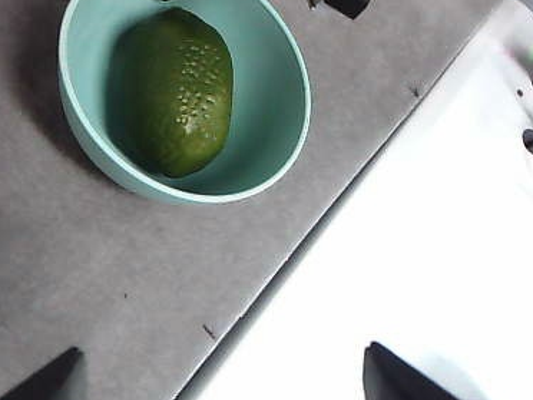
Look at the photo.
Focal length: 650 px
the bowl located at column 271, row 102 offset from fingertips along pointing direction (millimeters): 220
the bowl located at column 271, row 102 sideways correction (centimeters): 2.1 right
